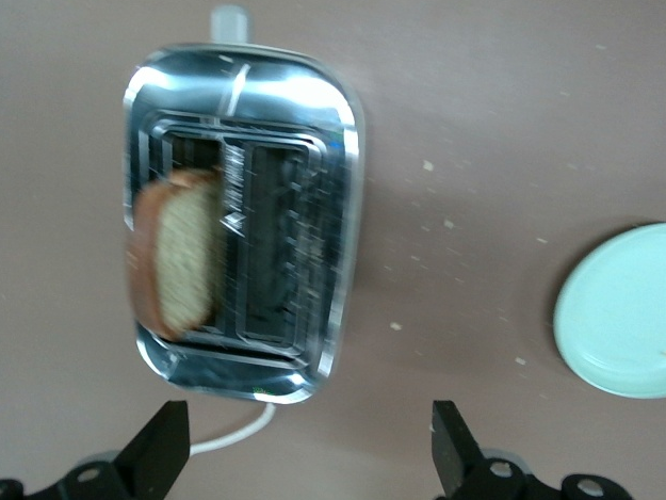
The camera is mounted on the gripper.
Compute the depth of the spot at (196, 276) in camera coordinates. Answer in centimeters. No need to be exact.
28 cm.
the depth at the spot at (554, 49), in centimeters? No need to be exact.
38 cm.
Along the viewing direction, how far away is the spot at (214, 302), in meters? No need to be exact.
0.30 m.
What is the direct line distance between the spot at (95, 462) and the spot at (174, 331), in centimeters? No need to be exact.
17 cm.
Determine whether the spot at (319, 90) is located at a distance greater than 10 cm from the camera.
Yes.
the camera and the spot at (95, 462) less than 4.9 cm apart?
No.
